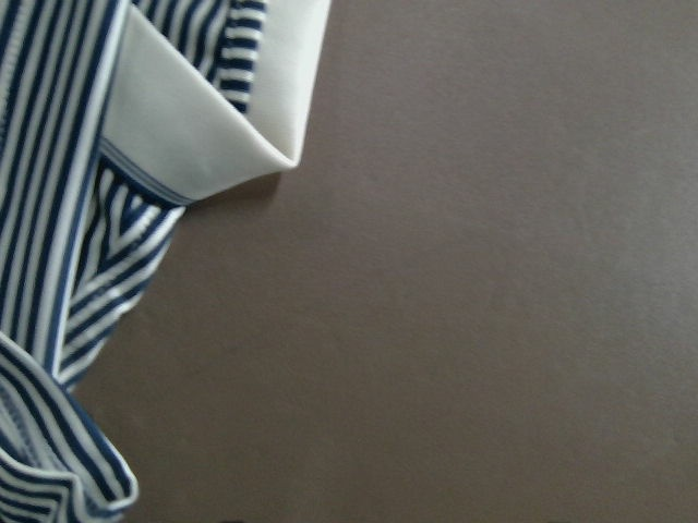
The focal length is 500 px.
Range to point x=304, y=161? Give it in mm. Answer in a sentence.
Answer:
The camera is 179 mm from point x=304, y=161.
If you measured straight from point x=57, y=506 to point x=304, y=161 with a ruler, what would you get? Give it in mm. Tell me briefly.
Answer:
Straight line: 133 mm.
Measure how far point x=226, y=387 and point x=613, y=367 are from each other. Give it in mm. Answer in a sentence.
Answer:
My estimate is 151 mm.
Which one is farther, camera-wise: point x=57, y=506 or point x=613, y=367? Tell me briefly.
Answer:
Looks like point x=613, y=367.
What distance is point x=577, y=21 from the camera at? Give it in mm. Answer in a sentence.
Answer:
It's roughly 201 mm from the lens.
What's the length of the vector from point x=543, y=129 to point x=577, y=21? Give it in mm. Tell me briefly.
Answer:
roughly 47 mm
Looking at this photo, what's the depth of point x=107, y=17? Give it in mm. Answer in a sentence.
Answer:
That's 152 mm.
